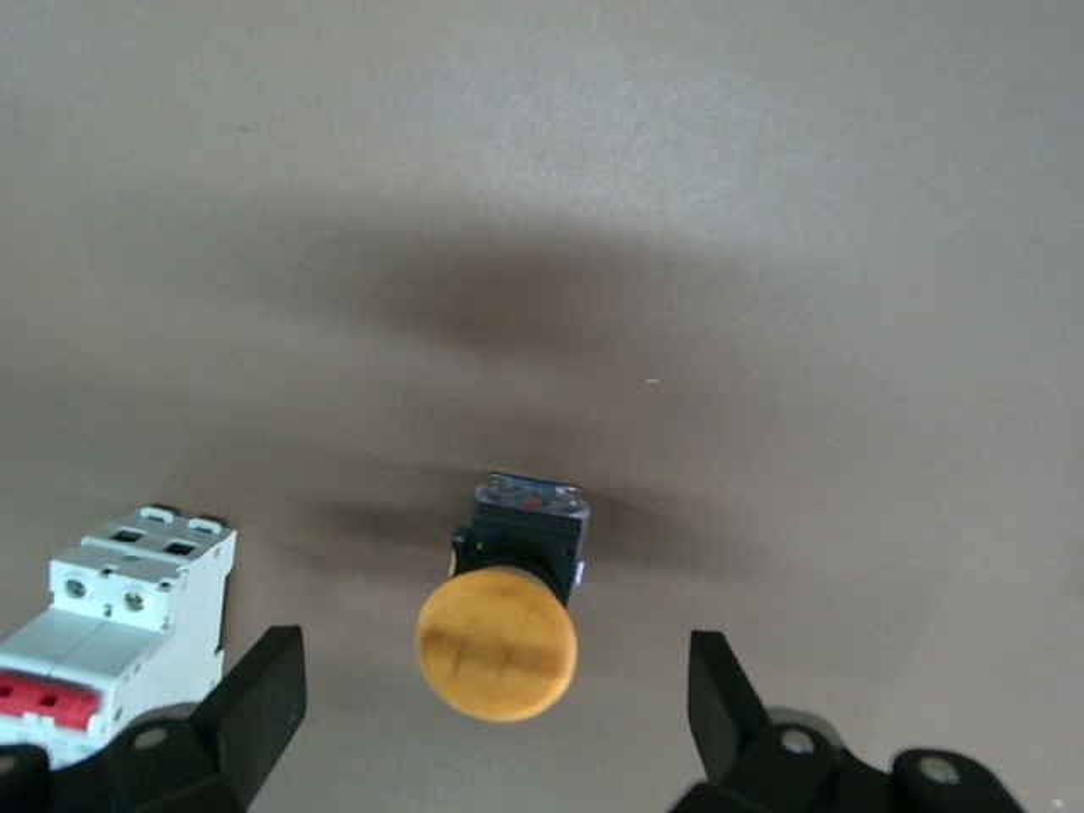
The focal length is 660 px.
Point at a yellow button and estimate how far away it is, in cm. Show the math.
Location: (495, 644)
Endpoints: (418, 619), (573, 671)
Size in pixels = sqrt((573 - 418)**2 + (671 - 619)**2) = 163 px
Real size ~ 3.8 cm
Distance from the camera = focal length * real size / size in pixels = 660 * 3.8 / 163 = 15.4 cm
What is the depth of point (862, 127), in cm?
19.1
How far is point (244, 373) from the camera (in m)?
0.218
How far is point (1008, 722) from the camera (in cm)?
24.6
